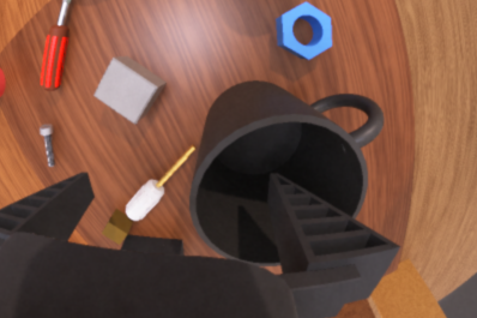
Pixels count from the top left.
the screwdriver seen at (56, 48) left/right of gripper:
Left.
lateral gap from the fingertips to the nut seen at (317, 27):
Right by 9.8 centimeters.
lateral correction for the block seen at (128, 88):
Left.
in-plane offset from the gripper axis to the block seen at (118, 227):
Left by 8.6 centimeters; down by 9.3 centimeters.
Wrist camera up/down from the tool axis toward the nut seen at (317, 27):
Up.
end effector advance needed to reach the nut seen at (317, 27):
8.0 centimeters.
Image up/down needed from the gripper's centerline for the screwdriver seen at (152, 191):
Down.
